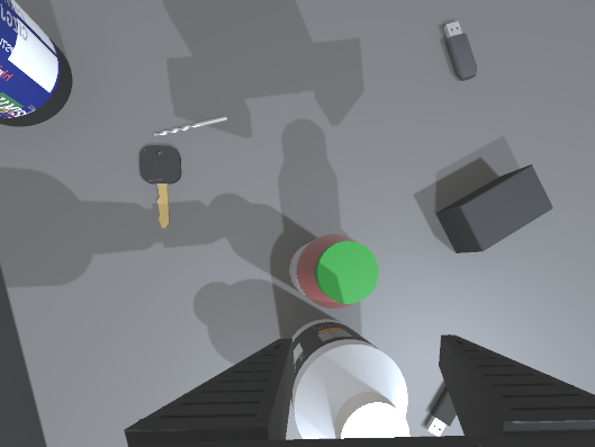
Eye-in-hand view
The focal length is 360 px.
my fingertips and the block, less than 230 millimeters apart?
Answer: Yes.
Aligning with the USB stick. Lateral correction? Vertical correction (mm)? Reply in plain English.
Answer: 74 millimeters to the right and 137 millimeters down, then it's aligned.
Is the drill bit rightward of where the gripper currently is?
Answer: No.
